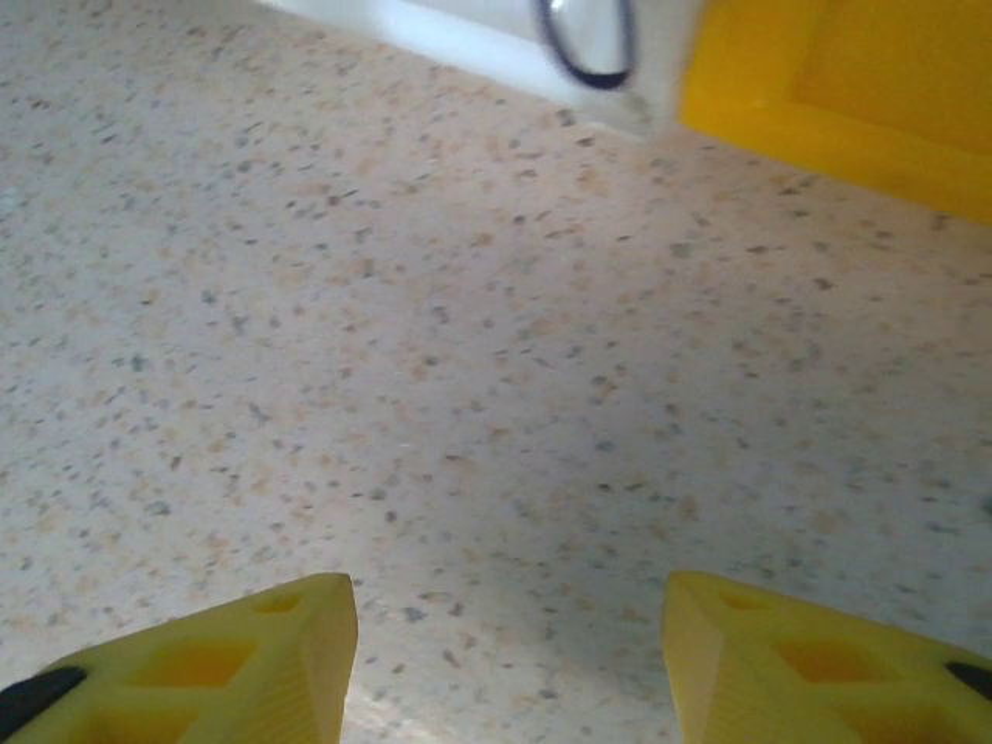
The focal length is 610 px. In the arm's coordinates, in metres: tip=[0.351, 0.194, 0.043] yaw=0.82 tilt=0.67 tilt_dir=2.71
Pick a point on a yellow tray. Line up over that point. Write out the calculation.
Yellow tray: at (865, 92)
Going straight down, the gripper lands at: (544, 574)
Error right in the image ~ 0.054 m
Error up in the image ~ 0.070 m
Image right, in the arm's axes = (cos(yaw), sin(yaw)) = (cos(0.82), sin(0.82)) = (0.682, 0.731)
Image up, in the arm's axes = (-sin(yaw), cos(yaw)) = (-0.731, 0.682)
Move = error right * image right + error up * image up = 0.054 * (0.682, 0.731) + 0.070 * (-0.731, 0.682) = (-0.014, 0.087) m
Target = tip + move = (0.351, 0.194) + (-0.014, 0.087) = (0.337, 0.281) m
Length of the move = sqrt((-0.014)**2 + 0.087**2) = 0.088 m
Lined up to begin with (within 0.02 m)? 0.088 >= 0.02, so no
